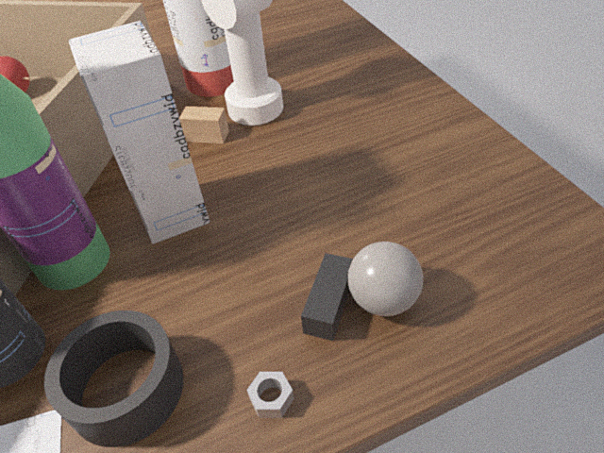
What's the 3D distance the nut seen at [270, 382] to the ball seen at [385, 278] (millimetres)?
around 130 millimeters
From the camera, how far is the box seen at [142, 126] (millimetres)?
around 464 millimeters
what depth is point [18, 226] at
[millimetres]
around 457 millimeters
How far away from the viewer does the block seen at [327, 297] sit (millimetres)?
around 462 millimeters
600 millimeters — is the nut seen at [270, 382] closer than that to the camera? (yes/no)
yes
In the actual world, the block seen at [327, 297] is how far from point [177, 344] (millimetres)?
around 144 millimeters
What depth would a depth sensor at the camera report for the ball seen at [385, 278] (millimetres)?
around 433 millimeters
